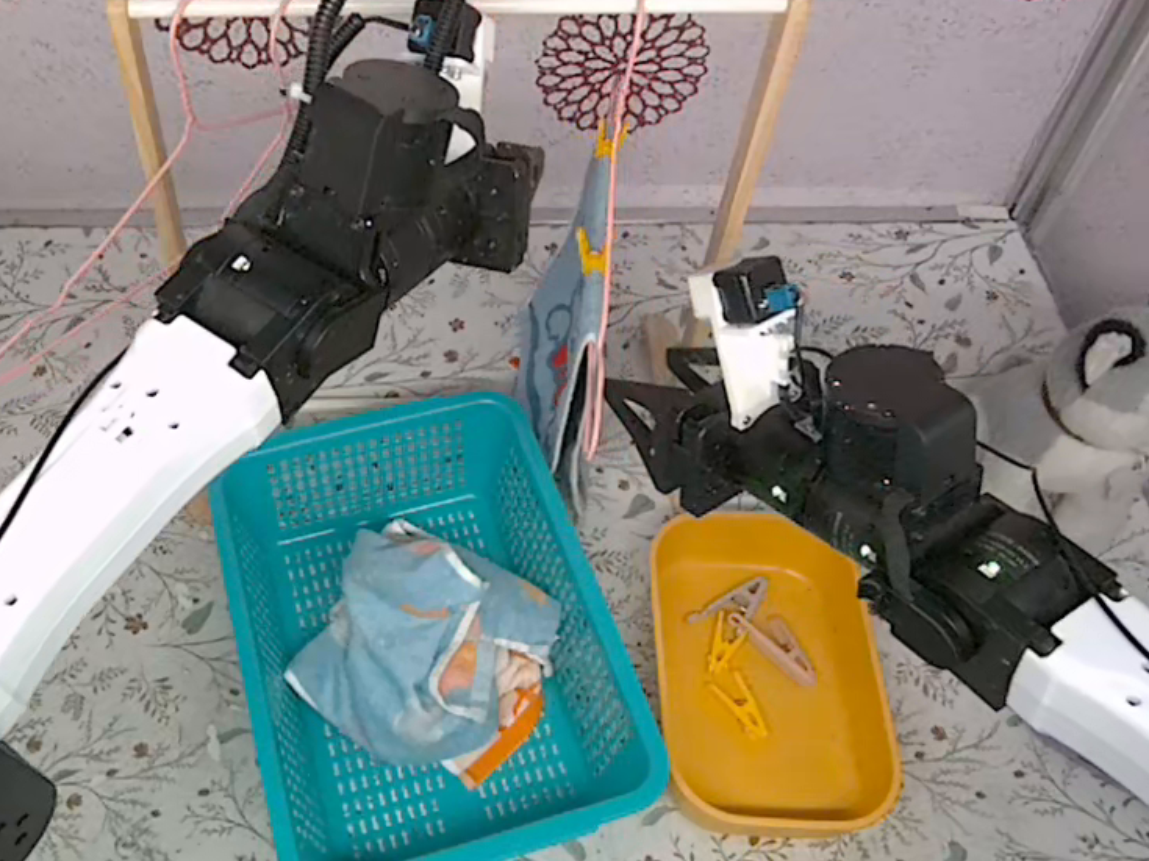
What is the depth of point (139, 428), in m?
0.485
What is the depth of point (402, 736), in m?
0.829
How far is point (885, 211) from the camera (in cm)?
126.5
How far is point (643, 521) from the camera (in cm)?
101.3
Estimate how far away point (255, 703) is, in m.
0.800
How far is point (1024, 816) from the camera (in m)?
0.853
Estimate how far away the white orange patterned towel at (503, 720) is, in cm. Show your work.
Opposite edges: (476, 787), (530, 652)
Physical size ≈ 10.6 cm
Size in pixels = √((530 - 476)² + (787 - 652)²) = 145 px
Focal length ≈ 1160 px
Distance from the camera = focal length × physical size / size in pixels = 1160 × 10.6 / 145 = 84.8 cm
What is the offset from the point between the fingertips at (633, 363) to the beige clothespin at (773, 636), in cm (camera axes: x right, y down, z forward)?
14.1, 22.1, 17.2
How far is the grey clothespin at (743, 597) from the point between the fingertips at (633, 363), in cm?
30.7
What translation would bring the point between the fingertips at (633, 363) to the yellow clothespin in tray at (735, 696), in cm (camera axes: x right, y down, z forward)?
10.4, 26.0, 14.5
